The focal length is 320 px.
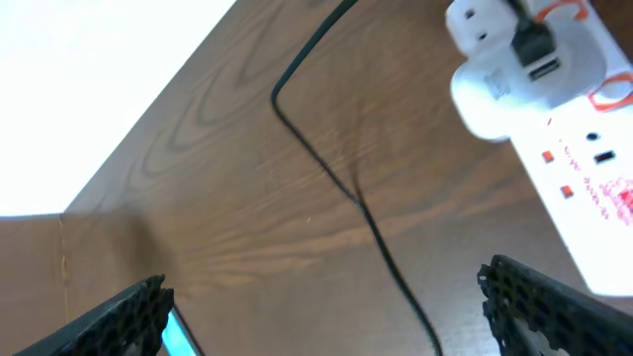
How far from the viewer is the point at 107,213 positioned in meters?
0.72

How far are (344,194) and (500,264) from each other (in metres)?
0.23

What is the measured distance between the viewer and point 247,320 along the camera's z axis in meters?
0.40

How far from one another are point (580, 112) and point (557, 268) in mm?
99

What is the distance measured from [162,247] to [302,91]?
0.38 metres

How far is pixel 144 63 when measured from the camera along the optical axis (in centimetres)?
48.9

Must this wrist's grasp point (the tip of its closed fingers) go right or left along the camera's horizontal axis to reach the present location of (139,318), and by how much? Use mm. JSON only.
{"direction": "left", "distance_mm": 46}

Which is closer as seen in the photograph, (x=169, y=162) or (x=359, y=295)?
(x=359, y=295)

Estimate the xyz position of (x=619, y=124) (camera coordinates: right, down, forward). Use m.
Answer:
(0.162, -0.028, 0.168)

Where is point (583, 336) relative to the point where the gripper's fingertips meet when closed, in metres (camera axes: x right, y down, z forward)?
(0.050, -0.005, -0.036)

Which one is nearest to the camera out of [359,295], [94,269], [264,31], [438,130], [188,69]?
[438,130]

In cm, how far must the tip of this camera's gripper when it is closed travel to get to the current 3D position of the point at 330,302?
24.4

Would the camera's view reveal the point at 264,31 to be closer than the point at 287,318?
No

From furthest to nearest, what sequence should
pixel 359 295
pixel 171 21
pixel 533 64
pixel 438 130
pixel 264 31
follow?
pixel 171 21
pixel 264 31
pixel 359 295
pixel 438 130
pixel 533 64

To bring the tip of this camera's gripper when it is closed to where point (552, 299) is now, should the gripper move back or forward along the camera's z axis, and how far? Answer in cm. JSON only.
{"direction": "back", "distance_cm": 2.7}

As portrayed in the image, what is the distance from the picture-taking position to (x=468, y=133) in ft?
0.79

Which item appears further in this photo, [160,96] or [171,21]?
[160,96]

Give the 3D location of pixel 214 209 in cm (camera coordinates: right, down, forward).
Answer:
(-14.0, 4.6, 45.1)

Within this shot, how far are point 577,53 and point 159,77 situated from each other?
54.2cm

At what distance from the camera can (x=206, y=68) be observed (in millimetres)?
467

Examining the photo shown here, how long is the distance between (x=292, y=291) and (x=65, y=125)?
0.53m

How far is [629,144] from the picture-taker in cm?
16.6

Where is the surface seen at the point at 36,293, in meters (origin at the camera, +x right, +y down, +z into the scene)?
(-0.768, 0.324, 0.881)

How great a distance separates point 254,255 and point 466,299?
243mm

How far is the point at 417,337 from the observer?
26.3 centimetres

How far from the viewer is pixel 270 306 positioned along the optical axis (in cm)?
37.6

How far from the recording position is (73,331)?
64mm
